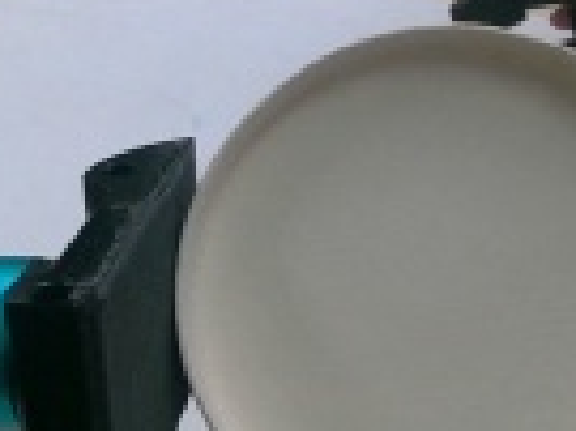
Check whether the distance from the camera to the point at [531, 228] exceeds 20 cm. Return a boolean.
false

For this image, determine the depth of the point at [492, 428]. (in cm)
9.1 cm

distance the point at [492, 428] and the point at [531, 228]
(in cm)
2.1 cm

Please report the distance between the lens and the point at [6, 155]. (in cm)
45.9 cm

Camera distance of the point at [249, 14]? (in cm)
59.7 cm

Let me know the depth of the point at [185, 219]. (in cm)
9.7 cm

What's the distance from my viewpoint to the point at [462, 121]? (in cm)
9.5 cm

